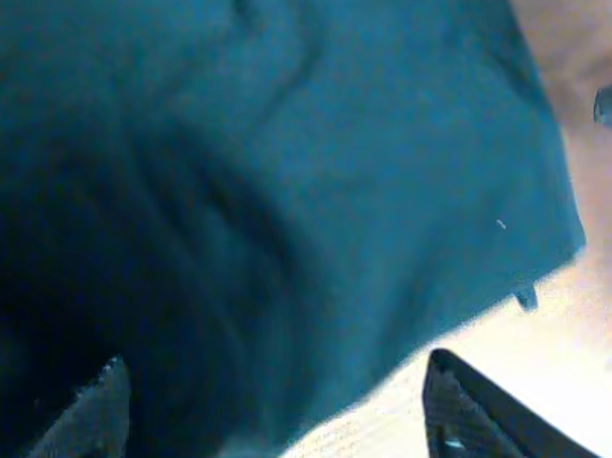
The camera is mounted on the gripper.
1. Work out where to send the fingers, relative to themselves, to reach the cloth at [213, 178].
left by 0.02 m, up by 0.01 m, forward by 0.08 m
